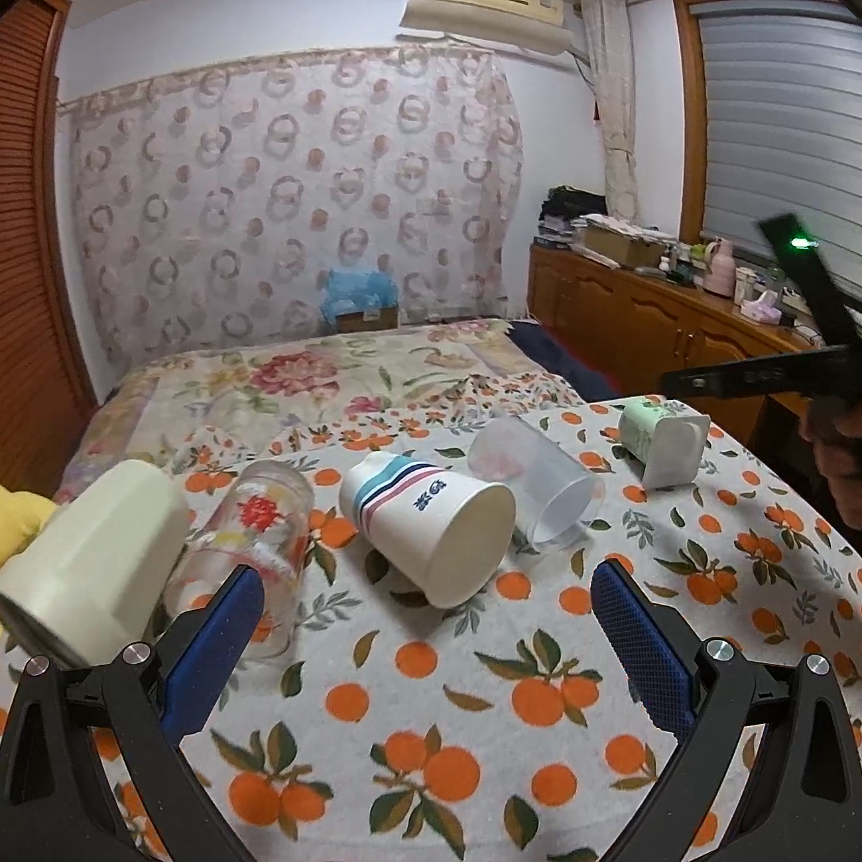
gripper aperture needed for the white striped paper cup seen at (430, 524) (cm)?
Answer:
Looks like 6.1 cm.
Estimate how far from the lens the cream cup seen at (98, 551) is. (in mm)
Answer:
Somewhere near 148 mm.
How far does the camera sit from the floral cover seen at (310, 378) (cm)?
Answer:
110.2 cm.
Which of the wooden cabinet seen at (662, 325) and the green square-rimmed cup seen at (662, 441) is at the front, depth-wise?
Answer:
Going with the green square-rimmed cup.
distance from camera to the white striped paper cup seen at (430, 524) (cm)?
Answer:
Looks like 18.7 cm.
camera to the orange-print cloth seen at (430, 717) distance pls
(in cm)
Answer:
I'd estimate 16.2 cm.
